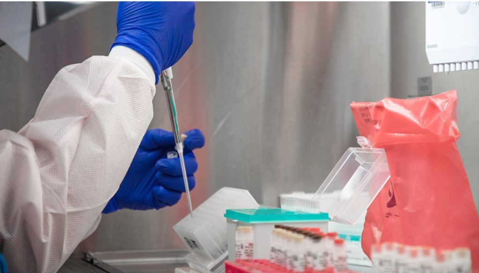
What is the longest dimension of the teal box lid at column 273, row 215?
Approximately 107 millimeters.
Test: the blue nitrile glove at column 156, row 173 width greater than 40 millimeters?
Yep.
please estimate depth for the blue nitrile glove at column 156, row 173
Approximately 1105 millimeters.
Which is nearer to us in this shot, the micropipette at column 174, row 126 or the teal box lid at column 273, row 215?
The teal box lid.
